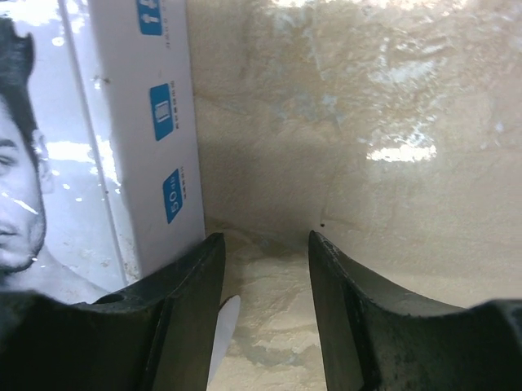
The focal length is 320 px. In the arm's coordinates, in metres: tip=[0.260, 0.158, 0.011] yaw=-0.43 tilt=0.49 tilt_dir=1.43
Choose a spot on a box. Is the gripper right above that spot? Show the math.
Box: pixel (103, 207)
Where the gripper would land: (266, 234)
Offset right in the image ≈ -0.040 m
Offset up in the image ≈ 0.037 m
Image right, in the arm's axes = (cos(yaw), sin(yaw)) = (cos(-0.43), sin(-0.43)) = (0.909, -0.417)
Image up, in the arm's axes = (-sin(yaw), cos(yaw)) = (0.417, 0.909)
Move = offset right × image right + offset up × image up = -0.040 × (0.909, -0.417) + 0.037 × (0.417, 0.909) = (-0.021, 0.050) m
New position = tip + move = (0.260, 0.158) + (-0.021, 0.050) = (0.239, 0.208) m
Length of the move = √((-0.021)² + 0.050²) = 0.054 m
Lined up (within 0.02 m)? 0.054 ≥ 0.02, so no
